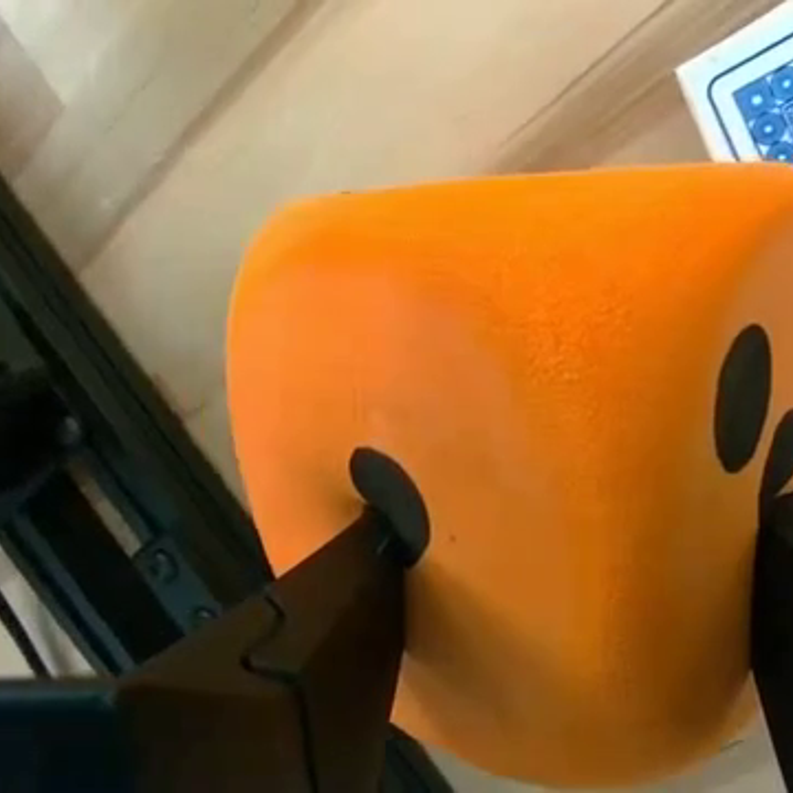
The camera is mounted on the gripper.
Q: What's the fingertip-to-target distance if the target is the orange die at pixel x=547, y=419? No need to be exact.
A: 4 cm
